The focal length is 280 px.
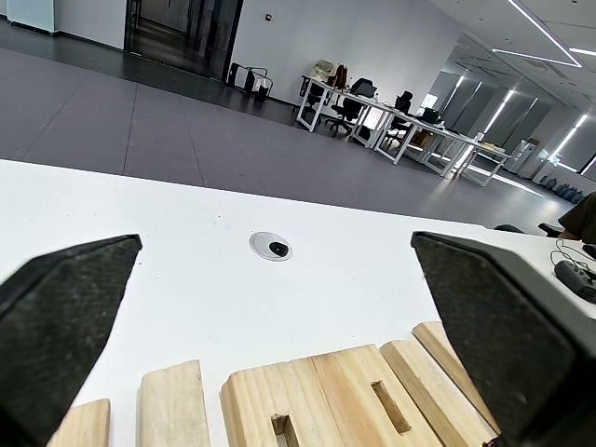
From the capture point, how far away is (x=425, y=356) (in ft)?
0.94

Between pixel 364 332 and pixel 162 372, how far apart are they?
8.06 inches

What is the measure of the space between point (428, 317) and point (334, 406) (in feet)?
0.76

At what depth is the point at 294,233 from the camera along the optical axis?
430 mm

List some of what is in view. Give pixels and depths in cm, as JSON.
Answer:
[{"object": "board", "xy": [318, 400], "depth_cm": 19.8}]

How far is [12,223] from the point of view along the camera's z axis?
10.46 inches

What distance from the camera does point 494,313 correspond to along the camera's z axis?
0.06 m

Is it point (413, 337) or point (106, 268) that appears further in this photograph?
point (413, 337)

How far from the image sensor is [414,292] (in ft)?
1.35

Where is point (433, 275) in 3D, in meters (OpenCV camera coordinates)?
(0.041, 0.012, 0.084)

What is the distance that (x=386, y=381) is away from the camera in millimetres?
230

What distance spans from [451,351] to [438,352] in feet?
0.04

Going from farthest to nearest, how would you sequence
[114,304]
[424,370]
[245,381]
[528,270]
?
[424,370] → [245,381] → [114,304] → [528,270]

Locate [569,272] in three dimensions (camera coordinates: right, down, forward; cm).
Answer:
(64.7, 9.0, 66.2)

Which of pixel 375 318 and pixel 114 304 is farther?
pixel 375 318

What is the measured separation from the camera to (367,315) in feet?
1.10

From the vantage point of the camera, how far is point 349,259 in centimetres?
42.5

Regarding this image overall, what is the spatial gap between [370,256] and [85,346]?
16.54 inches
